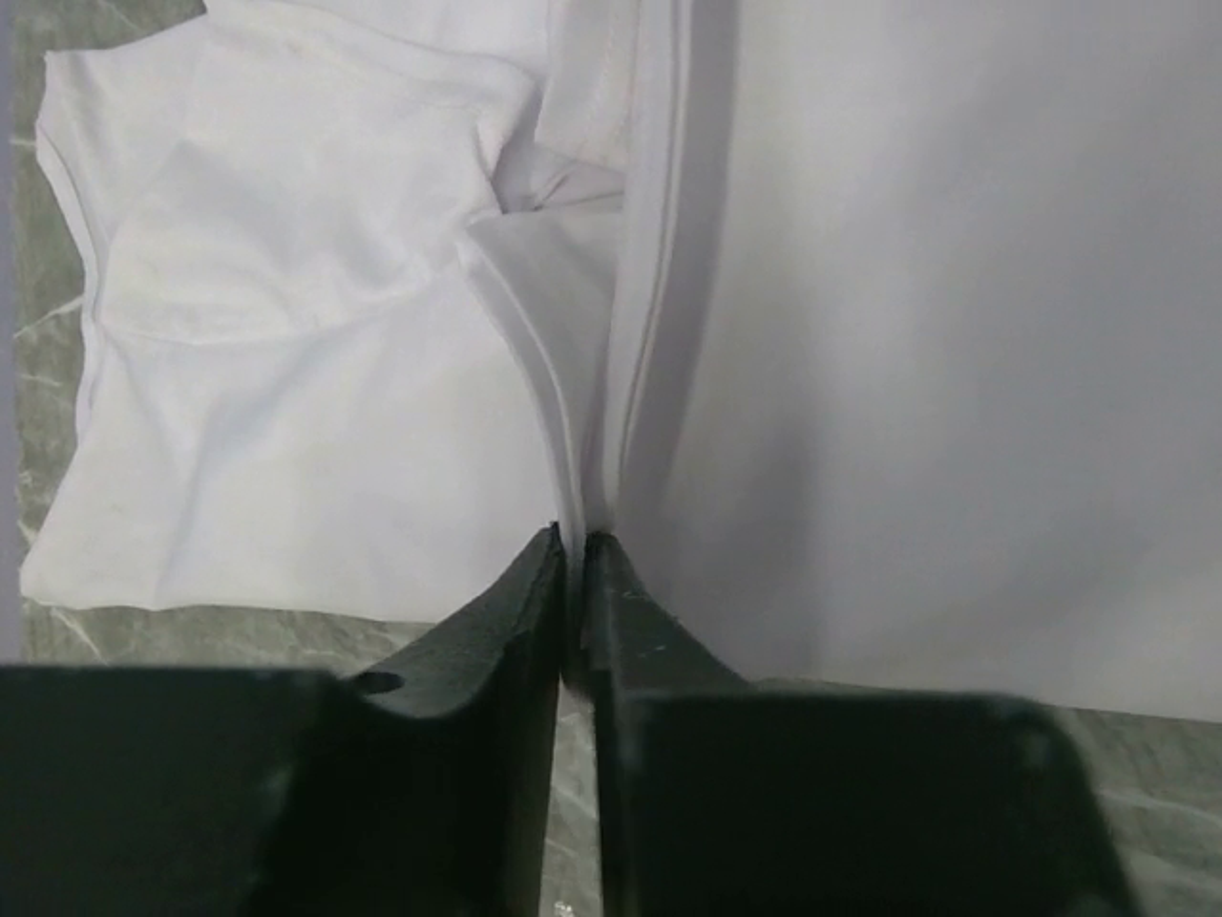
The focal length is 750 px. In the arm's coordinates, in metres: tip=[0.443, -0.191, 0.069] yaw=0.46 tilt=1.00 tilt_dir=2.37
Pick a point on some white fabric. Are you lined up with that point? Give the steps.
White fabric: at (312, 434)
Going straight down, the gripper lands at: (578, 552)
Gap right in the picture ≈ -0.132 m
Gap up in the picture ≈ 0.030 m
Picture right, in the arm's axes = (cos(yaw), sin(yaw)) = (cos(0.46), sin(0.46)) = (0.896, 0.444)
Picture up, in the arm's axes = (-sin(yaw), cos(yaw)) = (-0.444, 0.896)
Move = gap right × picture right + gap up × picture up = -0.132 × (0.896, 0.444) + 0.030 × (-0.444, 0.896) = (-0.132, -0.032) m
Target = tip + move = (0.443, -0.191) + (-0.132, -0.032) = (0.311, -0.223) m
Distance to move = √((-0.132)² + (-0.032)²) = 0.136 m
Lined up (within 0.02 m)? 0.136 ≥ 0.02, so no
